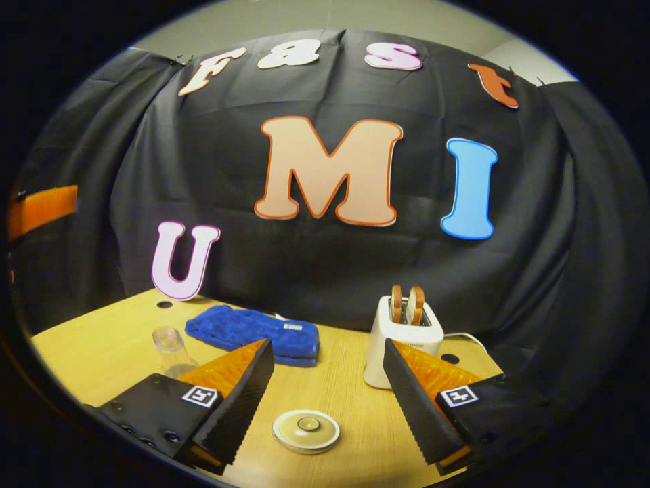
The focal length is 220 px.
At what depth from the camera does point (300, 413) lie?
25.7 cm

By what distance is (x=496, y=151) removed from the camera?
0.430m

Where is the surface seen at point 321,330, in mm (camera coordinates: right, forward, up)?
(-10, 575, -280)

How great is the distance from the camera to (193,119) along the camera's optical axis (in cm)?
52.7

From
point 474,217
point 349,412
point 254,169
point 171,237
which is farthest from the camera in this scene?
point 171,237

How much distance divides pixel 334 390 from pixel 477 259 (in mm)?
503

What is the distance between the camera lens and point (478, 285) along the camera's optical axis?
0.474 metres

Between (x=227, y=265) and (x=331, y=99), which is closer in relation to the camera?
(x=331, y=99)

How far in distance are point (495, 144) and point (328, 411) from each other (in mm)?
854

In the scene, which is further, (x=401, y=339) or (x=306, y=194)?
(x=306, y=194)

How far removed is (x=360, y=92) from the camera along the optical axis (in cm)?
47.9

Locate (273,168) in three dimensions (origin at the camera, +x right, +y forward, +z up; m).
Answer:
(-0.144, 0.553, 0.236)

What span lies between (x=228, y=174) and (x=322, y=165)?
0.291 metres

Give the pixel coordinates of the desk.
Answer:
(102, 352)

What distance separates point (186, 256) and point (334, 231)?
529 millimetres

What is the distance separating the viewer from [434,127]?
0.466 meters

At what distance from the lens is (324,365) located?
0.410 meters

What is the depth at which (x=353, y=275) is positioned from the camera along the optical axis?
586 mm

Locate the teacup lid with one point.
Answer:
(306, 430)
